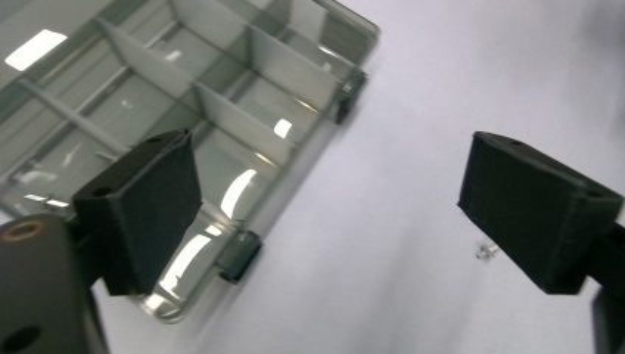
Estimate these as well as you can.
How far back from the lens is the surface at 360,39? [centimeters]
Maybe 20.6 cm.
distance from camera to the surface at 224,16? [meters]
Roughly 0.189 m.
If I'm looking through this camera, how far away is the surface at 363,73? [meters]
I'd estimate 0.188 m.
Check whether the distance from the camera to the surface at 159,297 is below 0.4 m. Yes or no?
yes
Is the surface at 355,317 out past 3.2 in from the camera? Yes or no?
yes
